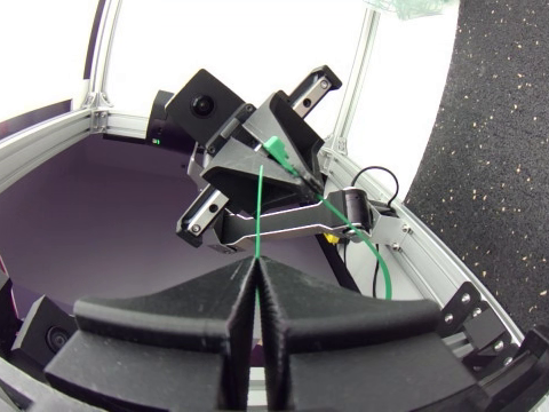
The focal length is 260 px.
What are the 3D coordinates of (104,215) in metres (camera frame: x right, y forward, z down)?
(-1.319, 1.721, 0.091)

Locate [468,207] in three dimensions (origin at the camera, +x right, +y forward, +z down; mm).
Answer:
(296, 316, 7)

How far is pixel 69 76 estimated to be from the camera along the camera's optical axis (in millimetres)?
443

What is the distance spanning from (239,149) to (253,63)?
63.1 cm

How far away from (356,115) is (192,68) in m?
0.493

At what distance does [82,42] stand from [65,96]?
0.156m

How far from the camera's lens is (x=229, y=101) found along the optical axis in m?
0.180

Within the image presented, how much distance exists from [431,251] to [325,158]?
0.467 metres

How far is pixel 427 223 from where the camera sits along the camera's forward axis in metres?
0.400

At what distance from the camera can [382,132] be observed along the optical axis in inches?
22.88

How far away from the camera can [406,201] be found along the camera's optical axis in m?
0.461

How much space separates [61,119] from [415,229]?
76.7cm

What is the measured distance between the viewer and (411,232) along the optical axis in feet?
1.357

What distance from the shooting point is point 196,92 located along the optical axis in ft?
0.561

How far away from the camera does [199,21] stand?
0.565m

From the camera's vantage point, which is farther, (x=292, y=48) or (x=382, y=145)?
(x=292, y=48)

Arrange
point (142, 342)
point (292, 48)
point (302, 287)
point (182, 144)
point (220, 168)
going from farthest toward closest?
point (292, 48) → point (182, 144) → point (220, 168) → point (302, 287) → point (142, 342)

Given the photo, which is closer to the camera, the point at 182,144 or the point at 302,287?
the point at 302,287

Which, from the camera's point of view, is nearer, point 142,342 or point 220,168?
point 142,342

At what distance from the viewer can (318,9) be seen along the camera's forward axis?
59.5 centimetres

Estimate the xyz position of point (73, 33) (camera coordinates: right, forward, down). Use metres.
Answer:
(-0.491, 0.387, -0.421)

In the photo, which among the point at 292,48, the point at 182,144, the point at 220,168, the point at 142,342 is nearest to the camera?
the point at 142,342

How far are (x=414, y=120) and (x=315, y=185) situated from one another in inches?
19.28
